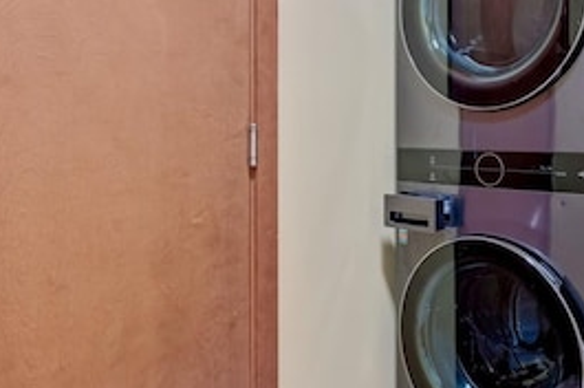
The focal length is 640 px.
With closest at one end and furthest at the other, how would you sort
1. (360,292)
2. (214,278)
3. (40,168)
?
(40,168) < (214,278) < (360,292)

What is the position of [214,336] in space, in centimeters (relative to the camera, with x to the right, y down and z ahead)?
(-16, 32, 157)

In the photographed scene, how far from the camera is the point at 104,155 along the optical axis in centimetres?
138

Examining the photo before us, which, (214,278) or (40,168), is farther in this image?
(214,278)

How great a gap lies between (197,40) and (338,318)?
2.74ft

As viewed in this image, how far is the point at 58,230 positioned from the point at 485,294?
100 cm

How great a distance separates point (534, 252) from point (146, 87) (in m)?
0.94

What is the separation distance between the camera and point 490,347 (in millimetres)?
1684

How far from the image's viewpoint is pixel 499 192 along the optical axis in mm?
1526

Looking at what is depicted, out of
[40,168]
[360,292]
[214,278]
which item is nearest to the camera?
[40,168]

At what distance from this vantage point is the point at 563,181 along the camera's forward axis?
4.58 ft

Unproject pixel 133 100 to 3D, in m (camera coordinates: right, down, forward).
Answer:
(-0.31, -0.20, 1.40)

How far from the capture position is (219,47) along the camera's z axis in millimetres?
1501

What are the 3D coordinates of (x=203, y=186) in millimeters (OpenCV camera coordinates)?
(-181, -22, 1516)

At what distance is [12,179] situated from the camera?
1283 millimetres

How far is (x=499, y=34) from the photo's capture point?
1.55 meters

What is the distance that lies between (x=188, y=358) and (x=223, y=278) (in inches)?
7.1

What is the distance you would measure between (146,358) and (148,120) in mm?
495

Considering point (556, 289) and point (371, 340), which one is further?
point (371, 340)

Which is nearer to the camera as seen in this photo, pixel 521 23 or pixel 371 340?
pixel 521 23

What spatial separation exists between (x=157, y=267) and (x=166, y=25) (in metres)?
0.51

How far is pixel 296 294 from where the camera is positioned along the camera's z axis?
172cm

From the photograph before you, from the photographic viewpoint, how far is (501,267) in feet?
5.11
